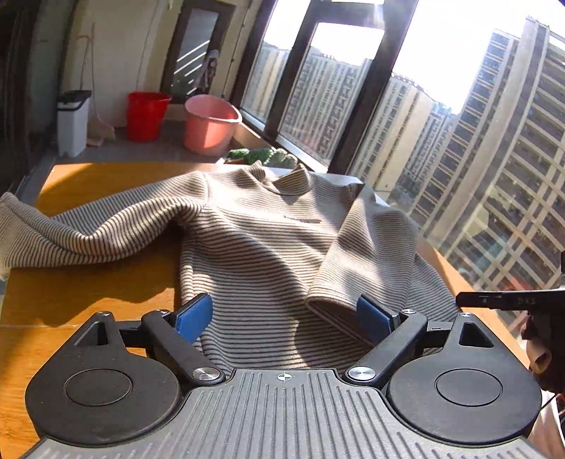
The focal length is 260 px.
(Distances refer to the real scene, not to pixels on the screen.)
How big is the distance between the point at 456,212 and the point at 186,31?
2209 millimetres

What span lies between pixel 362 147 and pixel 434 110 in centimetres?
42.9

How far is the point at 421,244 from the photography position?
1.410 ft

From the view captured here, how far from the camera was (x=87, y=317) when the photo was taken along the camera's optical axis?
15.0 centimetres

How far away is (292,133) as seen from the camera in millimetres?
1655

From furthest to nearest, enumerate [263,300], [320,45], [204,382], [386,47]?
[320,45], [386,47], [263,300], [204,382]

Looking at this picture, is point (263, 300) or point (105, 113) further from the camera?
point (105, 113)

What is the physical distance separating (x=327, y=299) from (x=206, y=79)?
2.242 metres

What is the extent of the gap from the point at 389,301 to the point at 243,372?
0.173 m

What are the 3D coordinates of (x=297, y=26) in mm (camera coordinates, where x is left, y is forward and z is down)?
(-110, 1426, -1451)

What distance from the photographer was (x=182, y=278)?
7.96 inches

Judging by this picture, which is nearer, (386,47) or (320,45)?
(386,47)

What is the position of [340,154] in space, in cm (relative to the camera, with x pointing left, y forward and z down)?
(-29.1, 126.1, -39.6)

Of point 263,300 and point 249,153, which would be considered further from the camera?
point 249,153

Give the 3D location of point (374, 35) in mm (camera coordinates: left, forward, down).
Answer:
(-476, 1013, -1025)

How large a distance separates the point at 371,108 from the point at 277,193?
1.033 meters

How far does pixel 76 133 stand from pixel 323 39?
1.627m

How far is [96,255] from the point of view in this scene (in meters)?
0.172

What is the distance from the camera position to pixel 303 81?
4.930ft

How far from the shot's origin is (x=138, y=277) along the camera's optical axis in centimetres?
19.8

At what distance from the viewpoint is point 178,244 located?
0.241m

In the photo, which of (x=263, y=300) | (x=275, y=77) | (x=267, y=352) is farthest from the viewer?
(x=275, y=77)

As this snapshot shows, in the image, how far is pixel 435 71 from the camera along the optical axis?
848mm
